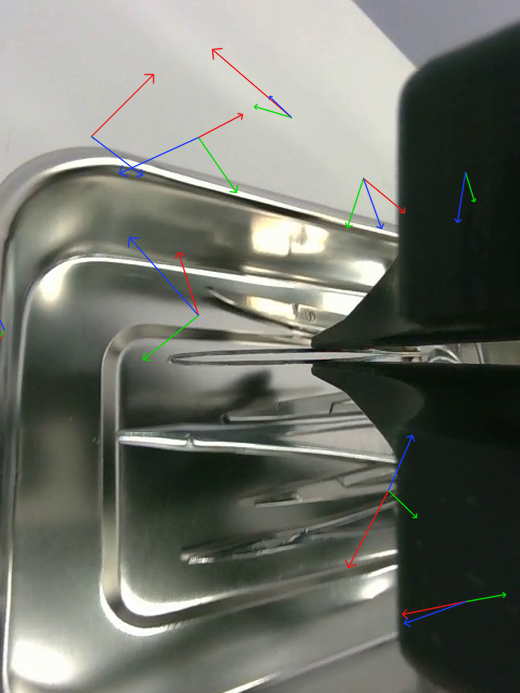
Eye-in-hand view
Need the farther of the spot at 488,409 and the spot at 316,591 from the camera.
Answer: The spot at 316,591
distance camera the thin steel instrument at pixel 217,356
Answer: Roughly 15.4 cm
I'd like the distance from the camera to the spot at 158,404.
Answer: Roughly 13.9 cm
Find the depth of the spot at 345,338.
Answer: Roughly 10.4 cm
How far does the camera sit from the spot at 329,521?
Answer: Roughly 16.0 cm
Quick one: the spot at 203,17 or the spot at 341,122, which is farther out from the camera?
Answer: The spot at 341,122
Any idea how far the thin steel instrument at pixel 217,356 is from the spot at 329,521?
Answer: Roughly 7.6 cm
